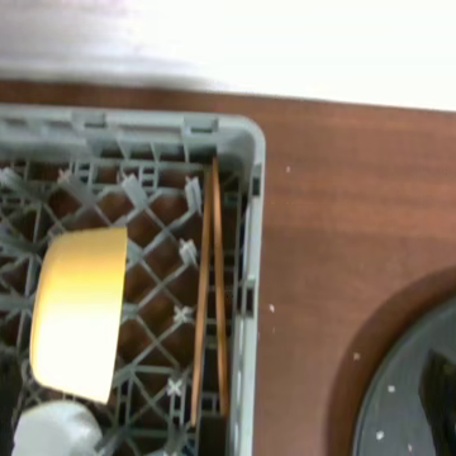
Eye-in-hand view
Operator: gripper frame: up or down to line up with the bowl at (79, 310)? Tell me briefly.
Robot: The gripper should go down.
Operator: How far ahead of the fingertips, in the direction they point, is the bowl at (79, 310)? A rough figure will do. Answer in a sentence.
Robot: To be level with the bowl, the gripper must still advance 12 cm.
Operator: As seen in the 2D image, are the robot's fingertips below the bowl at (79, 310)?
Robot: Yes.
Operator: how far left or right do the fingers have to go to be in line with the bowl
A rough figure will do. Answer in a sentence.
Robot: The side-to-side move that centers the gripper on the bowl is 8 cm left.
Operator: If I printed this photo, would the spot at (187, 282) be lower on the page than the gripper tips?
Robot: No.
